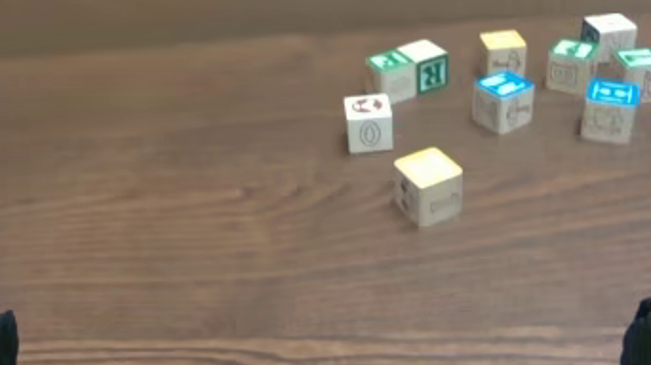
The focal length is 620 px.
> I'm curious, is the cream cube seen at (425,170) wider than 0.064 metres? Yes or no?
no
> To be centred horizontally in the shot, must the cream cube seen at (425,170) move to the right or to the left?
left
